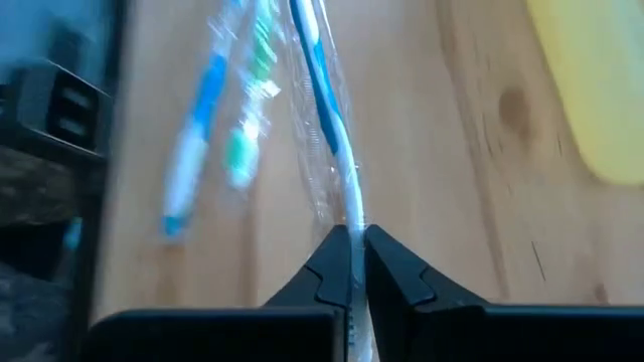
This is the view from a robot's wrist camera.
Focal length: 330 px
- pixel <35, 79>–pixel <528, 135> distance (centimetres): 27
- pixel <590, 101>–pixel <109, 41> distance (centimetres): 31
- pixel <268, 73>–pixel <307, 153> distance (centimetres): 6
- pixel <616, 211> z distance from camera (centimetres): 16
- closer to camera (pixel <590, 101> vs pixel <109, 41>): pixel <590, 101>
